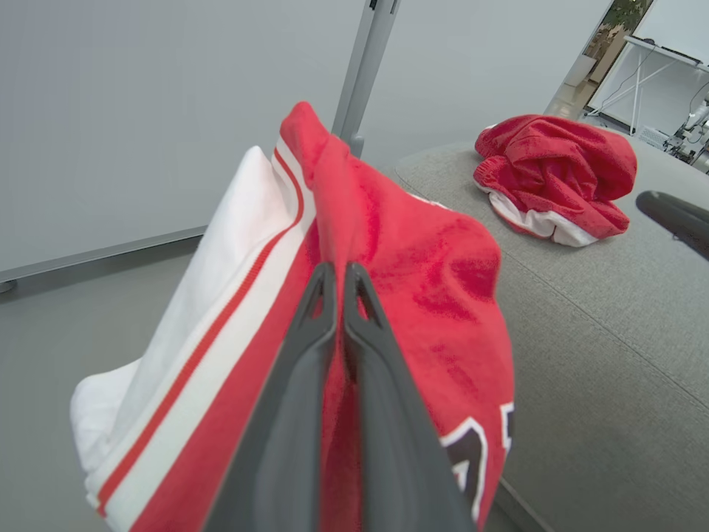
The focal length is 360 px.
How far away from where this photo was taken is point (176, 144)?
50.1 cm

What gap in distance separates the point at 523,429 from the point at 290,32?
593 mm

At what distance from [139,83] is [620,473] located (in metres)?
0.661

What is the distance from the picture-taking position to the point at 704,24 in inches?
100.78

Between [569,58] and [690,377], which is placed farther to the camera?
[569,58]

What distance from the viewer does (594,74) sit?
3512mm

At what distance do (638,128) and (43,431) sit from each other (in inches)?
160.66

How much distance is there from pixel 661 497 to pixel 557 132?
35.1 centimetres

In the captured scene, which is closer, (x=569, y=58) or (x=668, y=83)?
(x=569, y=58)

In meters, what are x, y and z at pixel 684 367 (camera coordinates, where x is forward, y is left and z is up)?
(0.324, -0.289, -0.089)

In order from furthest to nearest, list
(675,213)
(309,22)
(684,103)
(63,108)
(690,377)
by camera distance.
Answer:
1. (684,103)
2. (309,22)
3. (63,108)
4. (690,377)
5. (675,213)

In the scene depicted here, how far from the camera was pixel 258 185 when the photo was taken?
0.463 feet

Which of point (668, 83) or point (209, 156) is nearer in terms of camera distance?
point (209, 156)

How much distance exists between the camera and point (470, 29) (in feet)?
2.524

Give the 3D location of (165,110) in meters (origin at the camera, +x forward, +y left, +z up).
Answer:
(0.461, 0.254, 0.211)

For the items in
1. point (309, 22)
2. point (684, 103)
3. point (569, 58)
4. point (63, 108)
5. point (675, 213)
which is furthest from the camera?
point (684, 103)

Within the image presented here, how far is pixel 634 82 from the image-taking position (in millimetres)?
3045

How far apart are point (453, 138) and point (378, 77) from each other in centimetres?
41.9

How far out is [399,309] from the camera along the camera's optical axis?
11.2 centimetres

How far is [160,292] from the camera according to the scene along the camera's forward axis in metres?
0.594

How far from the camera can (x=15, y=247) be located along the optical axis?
0.437 m

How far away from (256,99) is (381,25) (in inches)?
10.50

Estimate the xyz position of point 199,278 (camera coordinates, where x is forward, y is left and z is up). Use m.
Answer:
(0.120, 0.053, -0.004)
